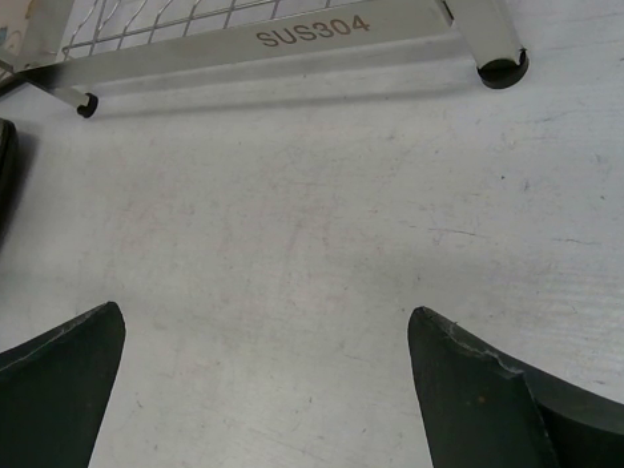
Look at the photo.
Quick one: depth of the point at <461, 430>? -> That's 10.7 cm.
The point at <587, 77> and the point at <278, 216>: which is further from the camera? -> Looks like the point at <278, 216>.
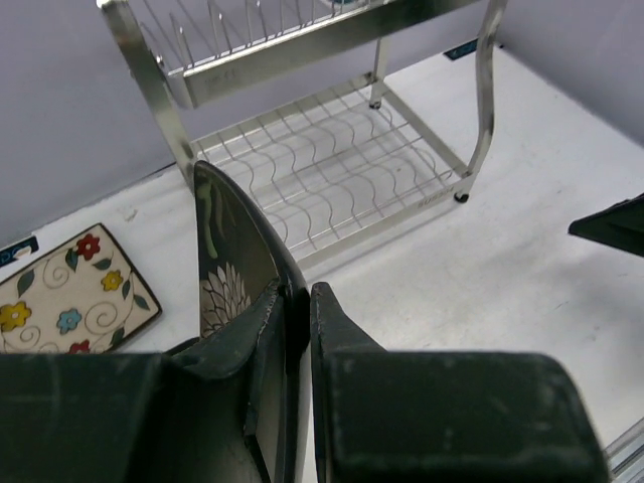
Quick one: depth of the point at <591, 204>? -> That's 64.1 cm.
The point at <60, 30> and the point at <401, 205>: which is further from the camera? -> Looks like the point at <401, 205>.
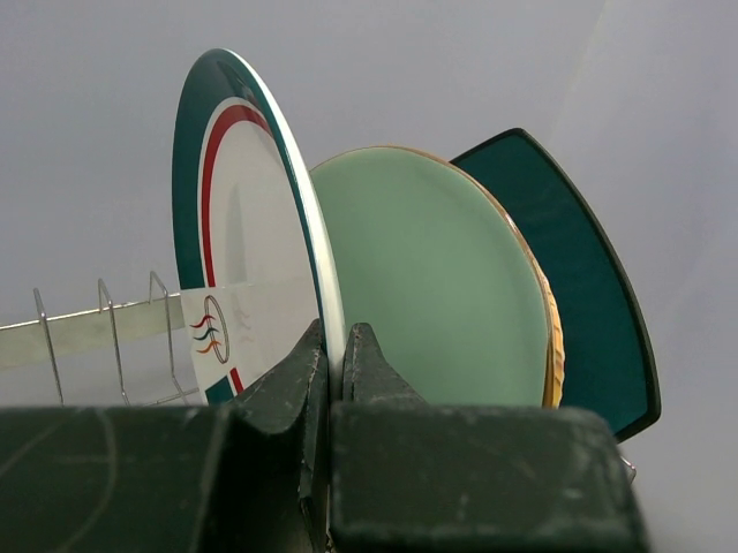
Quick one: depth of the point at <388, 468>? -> That's 3.1 cm.
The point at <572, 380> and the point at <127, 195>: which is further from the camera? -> Looks like the point at <127, 195>.
